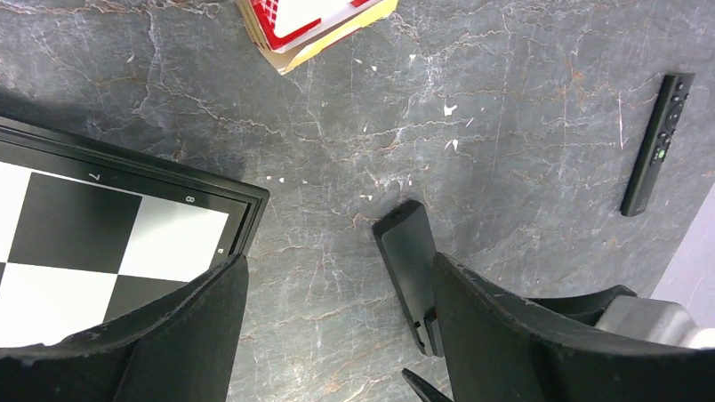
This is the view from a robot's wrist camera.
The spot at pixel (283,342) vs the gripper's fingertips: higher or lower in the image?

lower

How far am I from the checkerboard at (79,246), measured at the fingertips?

99 millimeters

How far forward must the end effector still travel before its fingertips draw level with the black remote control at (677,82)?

249 millimeters

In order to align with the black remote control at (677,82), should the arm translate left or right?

right

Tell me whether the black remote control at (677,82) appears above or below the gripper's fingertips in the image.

above

